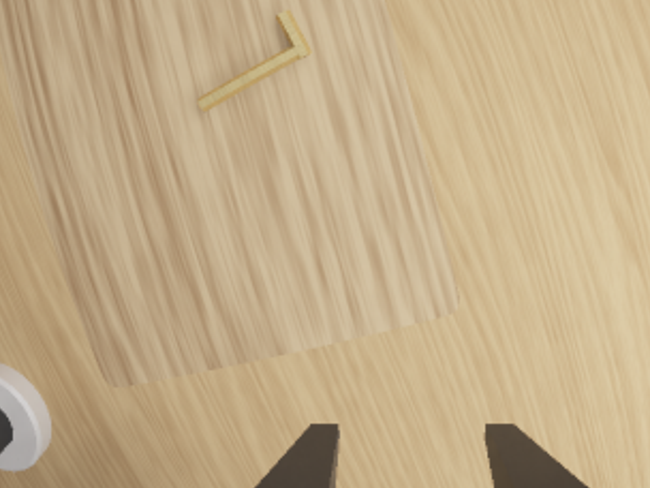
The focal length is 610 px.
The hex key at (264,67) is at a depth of 34.8 centimetres.
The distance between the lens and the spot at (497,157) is 35.9 centimetres.
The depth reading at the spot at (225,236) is 38.4 centimetres.
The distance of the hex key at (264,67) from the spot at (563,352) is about 26.8 centimetres.
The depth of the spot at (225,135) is 36.8 centimetres.
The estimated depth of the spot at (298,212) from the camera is 37.6 centimetres.
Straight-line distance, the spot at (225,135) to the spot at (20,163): 15.1 centimetres.
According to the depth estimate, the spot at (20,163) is 38.4 centimetres from the camera.
